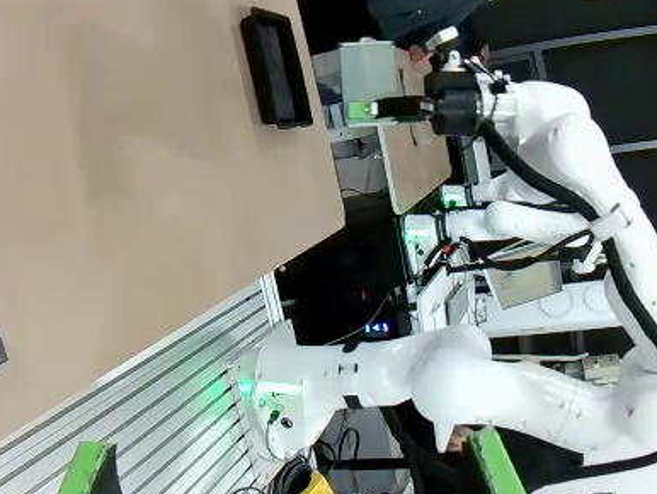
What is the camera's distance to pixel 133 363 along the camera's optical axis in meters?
0.785

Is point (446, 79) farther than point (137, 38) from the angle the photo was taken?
Yes

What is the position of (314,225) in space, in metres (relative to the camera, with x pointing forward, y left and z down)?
(1.025, 0.024, -0.035)

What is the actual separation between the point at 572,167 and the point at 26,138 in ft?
2.100

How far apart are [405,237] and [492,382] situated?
4.057 feet

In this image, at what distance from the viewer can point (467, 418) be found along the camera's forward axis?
873mm

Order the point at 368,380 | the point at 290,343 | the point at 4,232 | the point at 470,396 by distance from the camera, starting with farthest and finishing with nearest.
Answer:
the point at 290,343, the point at 368,380, the point at 470,396, the point at 4,232

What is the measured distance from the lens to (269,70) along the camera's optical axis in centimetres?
90.1

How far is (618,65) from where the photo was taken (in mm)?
4189

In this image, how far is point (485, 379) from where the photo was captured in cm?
85.9

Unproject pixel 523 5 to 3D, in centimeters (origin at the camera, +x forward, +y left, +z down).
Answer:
(430.6, -148.8, -183.1)

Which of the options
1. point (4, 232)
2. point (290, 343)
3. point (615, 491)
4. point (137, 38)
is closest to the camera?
point (4, 232)

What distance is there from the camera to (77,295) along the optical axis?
0.513m

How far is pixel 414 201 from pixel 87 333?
5.842 feet

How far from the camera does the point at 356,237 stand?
7.142ft

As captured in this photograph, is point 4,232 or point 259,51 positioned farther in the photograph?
point 259,51

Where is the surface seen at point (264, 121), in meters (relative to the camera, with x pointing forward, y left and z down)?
(0.906, 0.094, -0.187)

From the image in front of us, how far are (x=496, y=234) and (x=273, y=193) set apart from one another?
1246 millimetres

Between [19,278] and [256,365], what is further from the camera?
[256,365]

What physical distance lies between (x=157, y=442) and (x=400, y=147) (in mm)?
1522

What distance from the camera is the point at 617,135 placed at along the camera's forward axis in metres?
4.326

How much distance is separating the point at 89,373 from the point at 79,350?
0.024m

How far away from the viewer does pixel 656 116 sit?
418.3 centimetres
